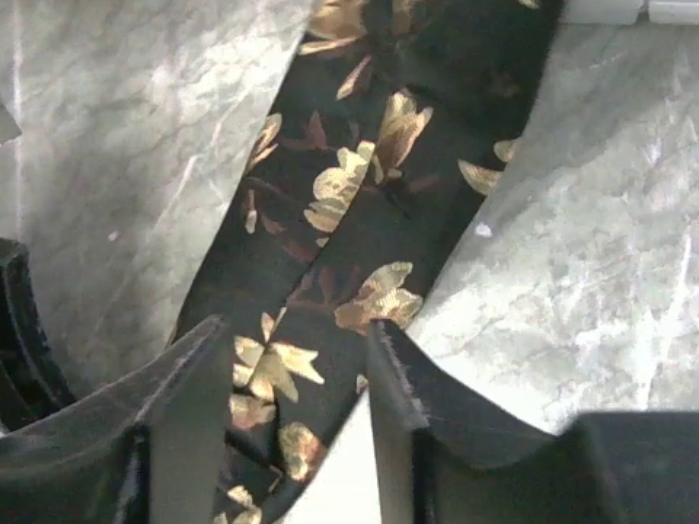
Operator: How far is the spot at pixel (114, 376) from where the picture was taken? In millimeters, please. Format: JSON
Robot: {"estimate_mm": 238}
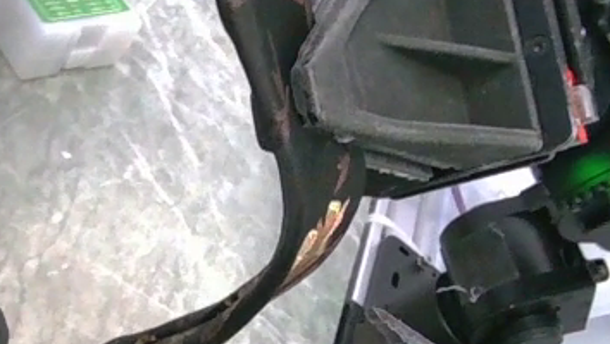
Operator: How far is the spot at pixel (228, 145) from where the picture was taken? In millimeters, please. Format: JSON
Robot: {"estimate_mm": 546}
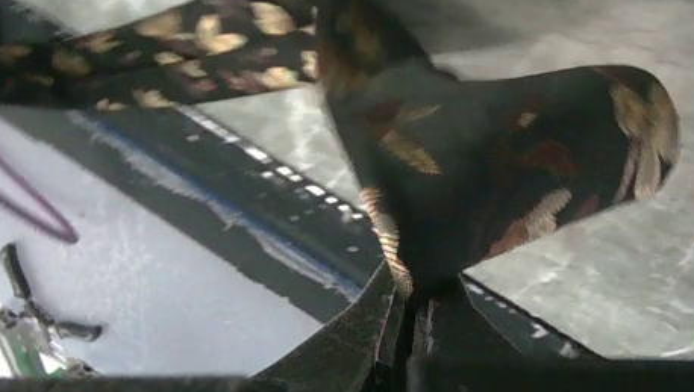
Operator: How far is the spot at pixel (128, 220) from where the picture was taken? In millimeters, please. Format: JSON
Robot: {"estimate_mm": 524}
